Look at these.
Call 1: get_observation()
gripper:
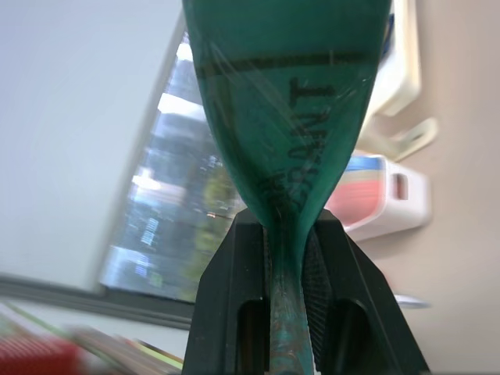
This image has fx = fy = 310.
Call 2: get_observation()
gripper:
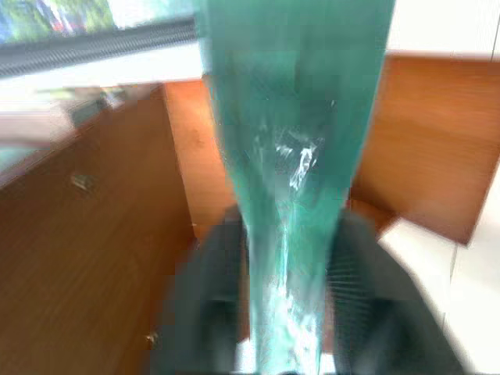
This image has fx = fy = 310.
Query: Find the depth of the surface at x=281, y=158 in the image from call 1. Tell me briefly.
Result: Estimated at 0.073 meters.
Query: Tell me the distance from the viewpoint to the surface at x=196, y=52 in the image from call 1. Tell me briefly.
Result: That's 0.071 meters.
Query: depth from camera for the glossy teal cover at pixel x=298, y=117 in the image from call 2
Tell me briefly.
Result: 0.067 meters, roughly.
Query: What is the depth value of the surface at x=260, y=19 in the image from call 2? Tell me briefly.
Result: Estimated at 0.062 meters.
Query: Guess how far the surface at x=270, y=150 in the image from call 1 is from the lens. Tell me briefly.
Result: Maybe 0.073 meters.
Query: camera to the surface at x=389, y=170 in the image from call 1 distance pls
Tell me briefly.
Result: 0.415 meters.
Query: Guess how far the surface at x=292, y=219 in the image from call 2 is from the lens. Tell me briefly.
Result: About 0.077 meters from the camera.
